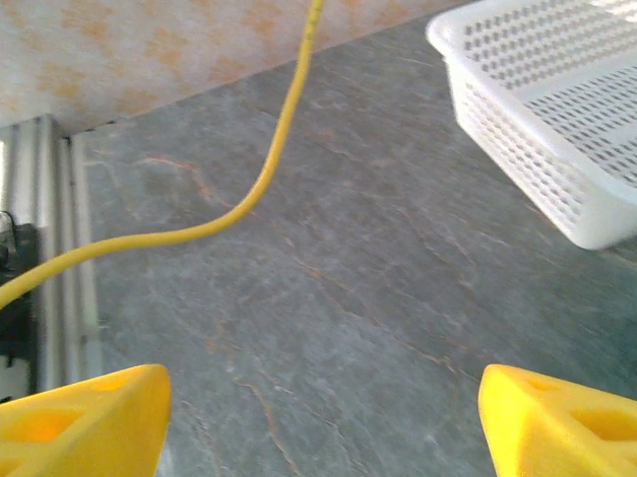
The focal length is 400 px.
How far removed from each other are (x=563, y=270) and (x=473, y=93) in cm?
16.5

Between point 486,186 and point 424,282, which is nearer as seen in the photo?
point 424,282

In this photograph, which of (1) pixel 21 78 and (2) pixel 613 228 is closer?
(2) pixel 613 228

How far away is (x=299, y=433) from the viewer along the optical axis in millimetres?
269

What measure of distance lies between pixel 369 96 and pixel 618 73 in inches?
10.91

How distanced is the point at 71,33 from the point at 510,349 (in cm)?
59.6

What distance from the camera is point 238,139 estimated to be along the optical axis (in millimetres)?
460

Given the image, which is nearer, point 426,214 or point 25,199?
point 426,214

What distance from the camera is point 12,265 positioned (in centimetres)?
37.9

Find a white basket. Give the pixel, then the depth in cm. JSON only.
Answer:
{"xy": [523, 126], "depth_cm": 26.7}

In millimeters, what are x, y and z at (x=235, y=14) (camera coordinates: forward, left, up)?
(549, 116, 313)

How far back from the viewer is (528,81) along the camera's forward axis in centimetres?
42.3

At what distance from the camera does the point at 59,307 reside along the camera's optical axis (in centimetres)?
35.6

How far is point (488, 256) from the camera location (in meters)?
0.329

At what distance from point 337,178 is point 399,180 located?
6.2 centimetres

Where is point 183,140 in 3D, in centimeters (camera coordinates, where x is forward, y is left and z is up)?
(47.3, 16.1, 11.7)

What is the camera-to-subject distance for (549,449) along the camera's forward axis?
0.217 ft

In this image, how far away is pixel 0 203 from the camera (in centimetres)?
44.9
